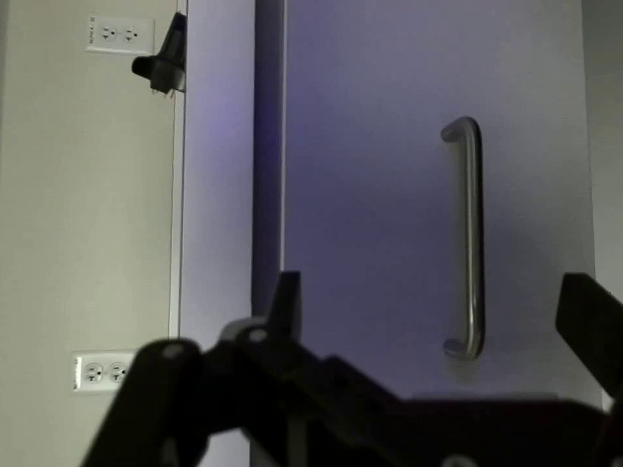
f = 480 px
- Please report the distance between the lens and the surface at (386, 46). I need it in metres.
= 0.219
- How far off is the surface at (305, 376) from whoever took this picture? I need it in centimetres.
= 9.3
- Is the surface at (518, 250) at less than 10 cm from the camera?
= No.
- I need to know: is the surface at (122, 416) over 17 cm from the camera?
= No.
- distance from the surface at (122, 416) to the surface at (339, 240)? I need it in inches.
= 5.1
